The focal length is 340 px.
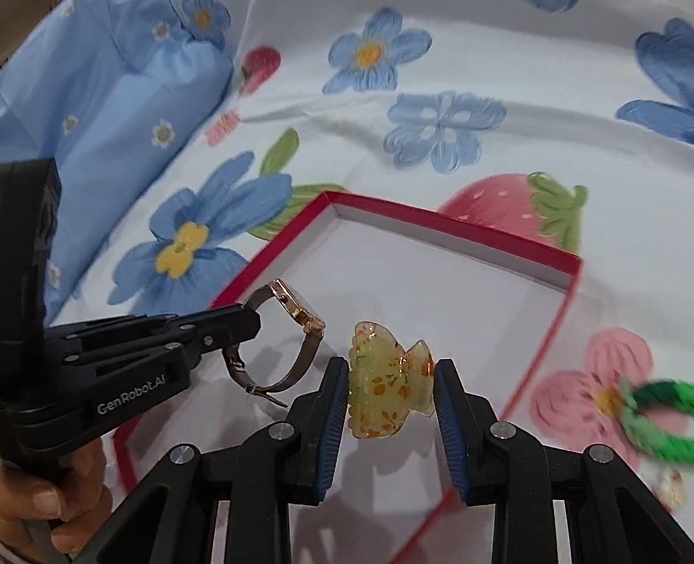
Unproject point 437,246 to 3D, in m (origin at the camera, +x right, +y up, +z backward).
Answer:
(0.060, 0.024, -0.220)

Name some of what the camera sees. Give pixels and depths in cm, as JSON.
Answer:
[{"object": "red box", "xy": [555, 282], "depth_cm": 16.0}]

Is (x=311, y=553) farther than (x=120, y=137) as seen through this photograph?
No

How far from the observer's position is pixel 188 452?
70 mm

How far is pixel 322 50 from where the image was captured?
0.38 meters

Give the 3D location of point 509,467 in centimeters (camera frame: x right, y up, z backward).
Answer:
(3.5, -4.1, -6.0)

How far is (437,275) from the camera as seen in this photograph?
20.6 cm

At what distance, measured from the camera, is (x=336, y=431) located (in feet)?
0.29

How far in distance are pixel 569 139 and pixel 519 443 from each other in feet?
0.76

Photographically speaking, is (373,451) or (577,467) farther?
(373,451)

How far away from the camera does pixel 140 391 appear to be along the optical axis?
0.10 metres

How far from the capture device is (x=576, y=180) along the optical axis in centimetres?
18.1

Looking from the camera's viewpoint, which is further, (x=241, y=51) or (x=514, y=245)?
(x=241, y=51)

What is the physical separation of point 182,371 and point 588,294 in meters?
0.20

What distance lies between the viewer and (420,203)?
253 millimetres

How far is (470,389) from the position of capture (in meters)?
0.15

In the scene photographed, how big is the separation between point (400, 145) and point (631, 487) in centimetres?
29.5

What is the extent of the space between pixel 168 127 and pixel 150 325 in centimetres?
47.7
